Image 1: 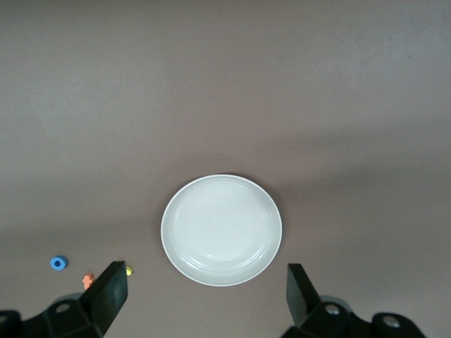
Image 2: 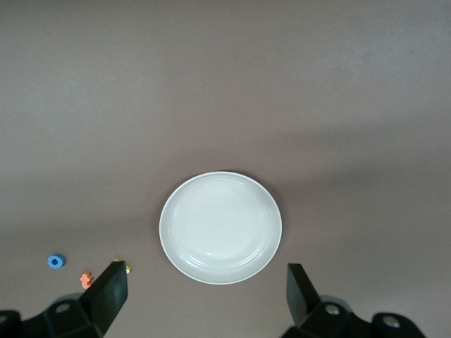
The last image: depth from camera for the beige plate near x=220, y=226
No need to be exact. 46 cm
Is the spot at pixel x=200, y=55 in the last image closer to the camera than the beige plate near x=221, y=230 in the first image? yes
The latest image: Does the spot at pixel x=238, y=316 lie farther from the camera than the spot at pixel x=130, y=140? yes
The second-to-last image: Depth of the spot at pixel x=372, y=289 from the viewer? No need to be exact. 50 cm
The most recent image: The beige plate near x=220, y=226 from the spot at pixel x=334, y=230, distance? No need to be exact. 20 cm
